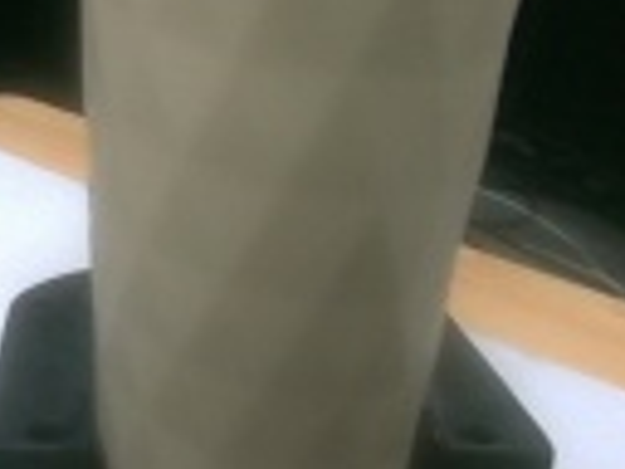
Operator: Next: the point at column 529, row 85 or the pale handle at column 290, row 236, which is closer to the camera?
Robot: The pale handle at column 290, row 236
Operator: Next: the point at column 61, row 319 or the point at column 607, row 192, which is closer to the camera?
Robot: The point at column 61, row 319
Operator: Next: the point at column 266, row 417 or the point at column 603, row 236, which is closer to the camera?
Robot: The point at column 266, row 417
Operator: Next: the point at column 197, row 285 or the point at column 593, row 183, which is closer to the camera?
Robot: The point at column 197, row 285
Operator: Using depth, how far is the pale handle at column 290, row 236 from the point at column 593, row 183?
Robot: 1965 millimetres
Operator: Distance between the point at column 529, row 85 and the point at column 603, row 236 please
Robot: 300 millimetres
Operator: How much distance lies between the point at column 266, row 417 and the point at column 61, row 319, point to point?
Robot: 34 millimetres
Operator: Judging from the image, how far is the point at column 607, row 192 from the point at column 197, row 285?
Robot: 1949 millimetres
